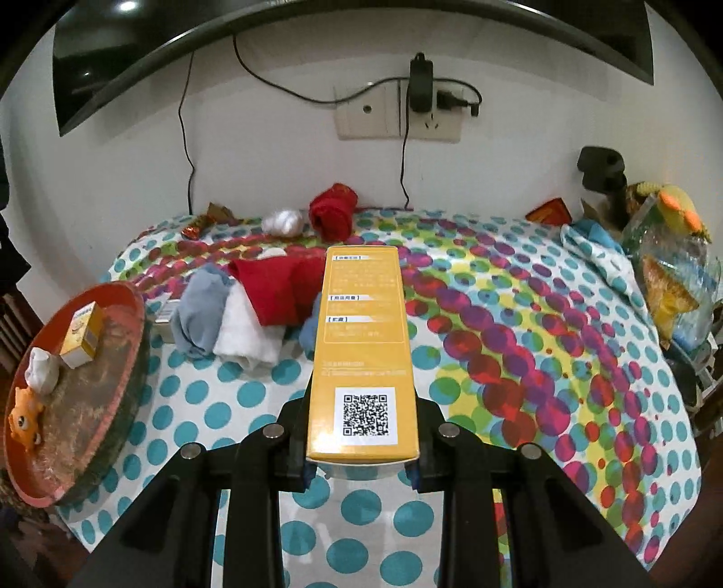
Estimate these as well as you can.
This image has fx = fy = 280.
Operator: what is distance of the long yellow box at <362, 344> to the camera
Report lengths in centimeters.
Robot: The long yellow box at <362, 344> sits about 8.7 centimeters away.
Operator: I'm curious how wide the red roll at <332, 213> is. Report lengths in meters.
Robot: 0.055 meters wide.
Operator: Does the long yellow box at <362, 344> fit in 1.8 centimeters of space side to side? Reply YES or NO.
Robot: NO
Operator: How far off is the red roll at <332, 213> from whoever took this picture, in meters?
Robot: Close to 0.323 meters.
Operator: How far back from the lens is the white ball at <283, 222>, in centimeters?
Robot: The white ball at <283, 222> sits about 33.7 centimeters away.
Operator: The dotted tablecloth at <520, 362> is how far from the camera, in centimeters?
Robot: That's 20.4 centimeters.
